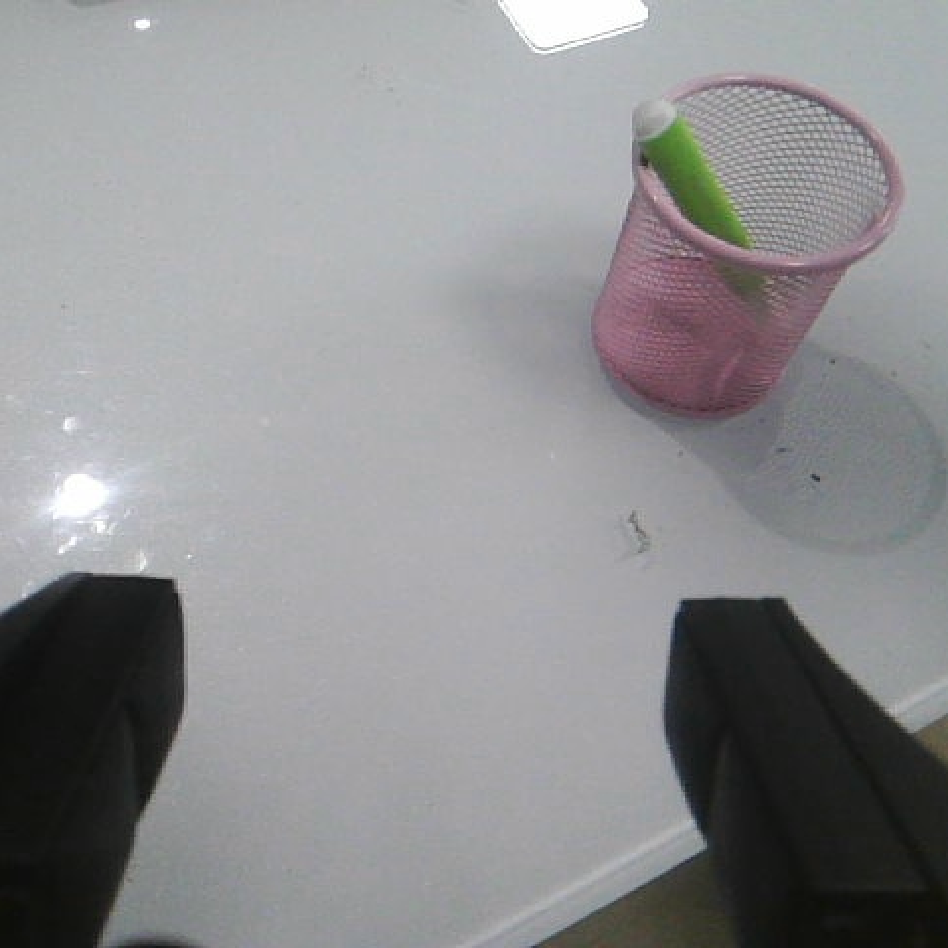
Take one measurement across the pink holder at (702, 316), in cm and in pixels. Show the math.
Actual size ≈ 12.3 cm
Opposite edges: (619, 378), (827, 98)
Size in pixels = √((827 - 619)² + (378 - 98)²) = 349 px
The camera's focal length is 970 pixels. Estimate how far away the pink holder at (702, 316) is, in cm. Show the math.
Depth = focal length × actual size / size in pixels = 970 × 12.3 / 349 = 34.2 cm
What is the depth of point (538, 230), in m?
0.435
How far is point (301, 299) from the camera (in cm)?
41.1
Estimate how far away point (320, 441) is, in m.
0.377
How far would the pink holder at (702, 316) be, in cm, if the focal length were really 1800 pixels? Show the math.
Depth = focal length × actual size / size in pixels = 1800 × 12.3 / 349 = 63.4 cm
